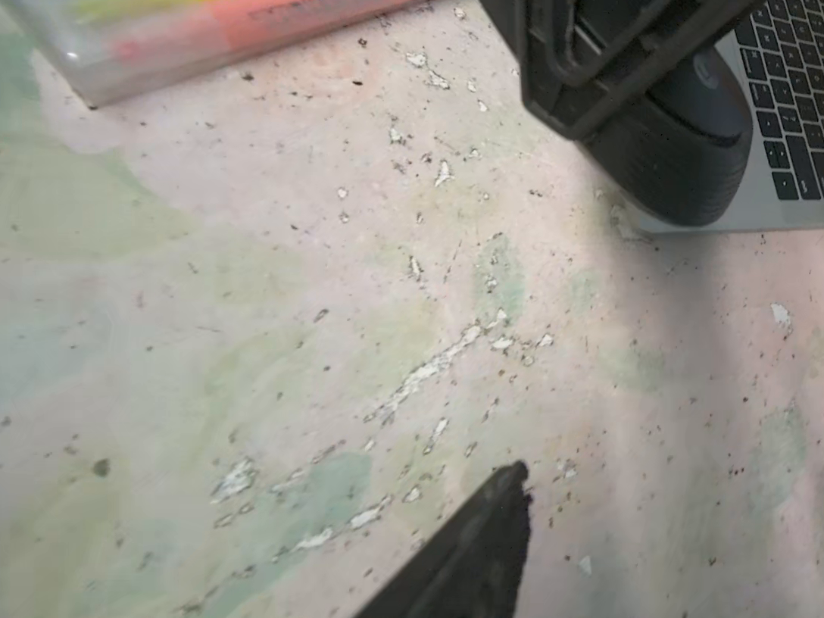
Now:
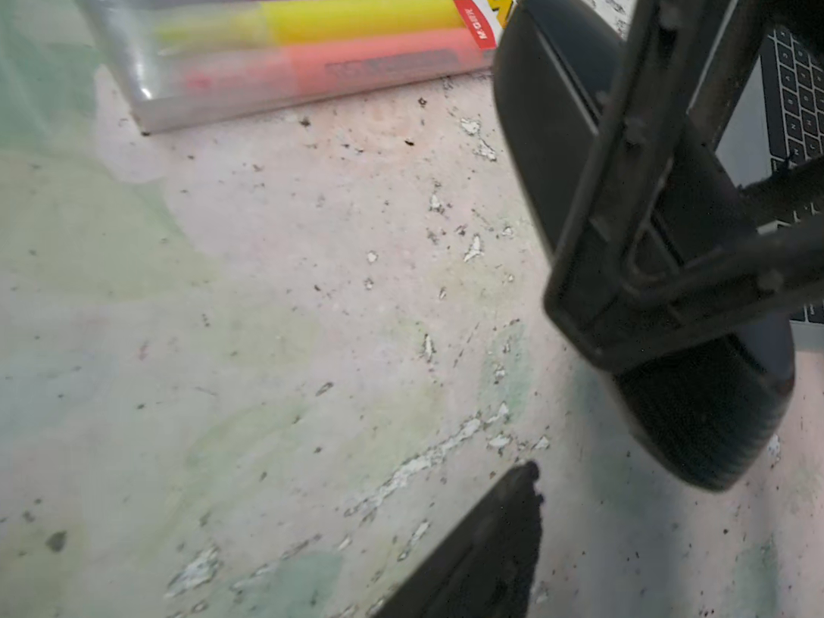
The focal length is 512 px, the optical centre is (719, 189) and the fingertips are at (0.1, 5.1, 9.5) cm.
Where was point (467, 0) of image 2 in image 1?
out of view
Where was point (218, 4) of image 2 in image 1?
out of view
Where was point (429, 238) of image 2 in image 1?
[395, 169]
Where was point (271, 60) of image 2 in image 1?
[194, 17]
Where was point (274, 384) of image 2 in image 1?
[272, 316]
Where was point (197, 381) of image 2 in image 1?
[197, 321]
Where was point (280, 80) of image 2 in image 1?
[208, 35]
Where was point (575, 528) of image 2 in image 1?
[593, 411]
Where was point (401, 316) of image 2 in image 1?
[383, 243]
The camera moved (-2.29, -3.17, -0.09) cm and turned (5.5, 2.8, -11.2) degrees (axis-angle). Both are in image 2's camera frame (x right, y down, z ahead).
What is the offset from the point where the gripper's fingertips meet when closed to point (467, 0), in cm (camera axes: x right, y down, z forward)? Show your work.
In image 1: out of view, so can't triangulate
Depth by eye ≈ 22.3 cm
Right of the camera ≈ -11.0 cm
Down from the camera ≈ -7.7 cm
From the fingertips = (right, down, depth) − fingertips = (-11.0, -7.7, 22.3) − (0.1, 5.1, 9.5) = (-11.1, -12.8, 12.8) cm
If I closed now, would that point be between the fingertips? no
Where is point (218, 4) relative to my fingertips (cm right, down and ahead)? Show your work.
In image 1: out of view, so can't triangulate
Depth by eye ≈ 16.6 cm
Right of the camera ≈ -16.3 cm
Down from the camera ≈ -5.6 cm
From the fingertips = (right, down, depth) − fingertips = (-16.3, -5.6, 16.6) − (0.1, 5.1, 9.5) = (-16.4, -10.7, 7.1) cm
If I closed now, would that point be between the fingertips? no
